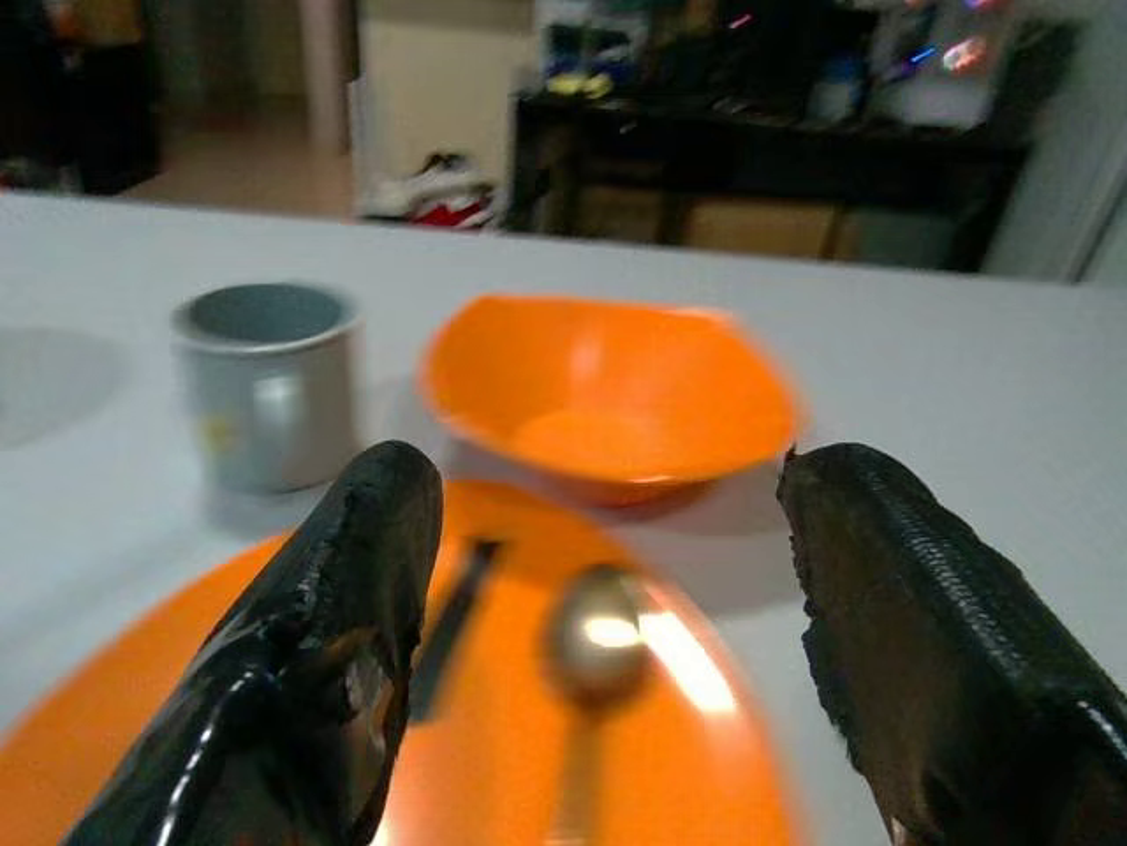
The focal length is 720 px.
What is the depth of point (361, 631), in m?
0.067
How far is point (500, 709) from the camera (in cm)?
23.1
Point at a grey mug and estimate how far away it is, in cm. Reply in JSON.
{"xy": [256, 445], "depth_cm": 30.7}
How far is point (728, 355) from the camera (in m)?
0.386
